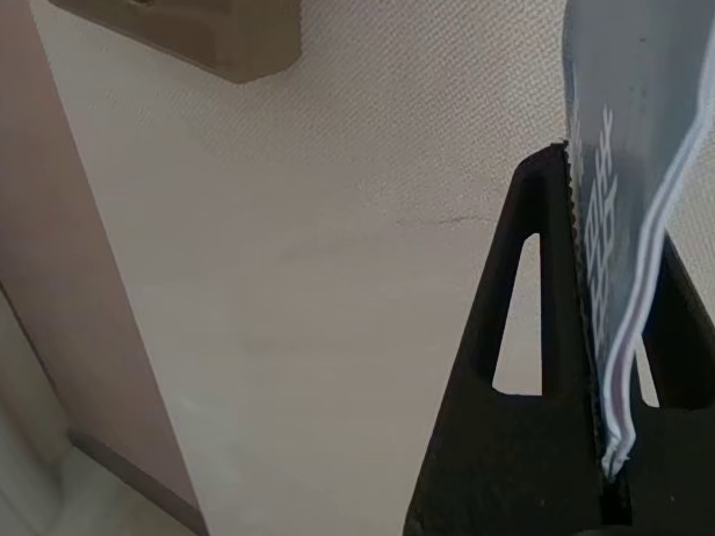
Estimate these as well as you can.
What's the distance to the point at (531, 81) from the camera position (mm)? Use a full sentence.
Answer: The point at (531, 81) sits 175 mm from the camera.
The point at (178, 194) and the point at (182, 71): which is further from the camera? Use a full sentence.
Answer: Of the two, the point at (178, 194) and the point at (182, 71), the farther is the point at (178, 194).
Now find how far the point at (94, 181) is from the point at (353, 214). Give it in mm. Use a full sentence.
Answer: The point at (353, 214) and the point at (94, 181) are 138 mm apart.
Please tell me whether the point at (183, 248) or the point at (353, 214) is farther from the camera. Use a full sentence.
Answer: Of the point at (183, 248) and the point at (353, 214), the more remote from the camera is the point at (183, 248).
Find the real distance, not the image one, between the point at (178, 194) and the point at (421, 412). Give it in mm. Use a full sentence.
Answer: Between the point at (178, 194) and the point at (421, 412), the distance is 132 mm.
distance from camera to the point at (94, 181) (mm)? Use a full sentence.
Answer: The distance between the lens and the point at (94, 181) is 335 mm.
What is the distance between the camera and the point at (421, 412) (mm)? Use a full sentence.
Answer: The point at (421, 412) has a depth from the camera of 321 mm.
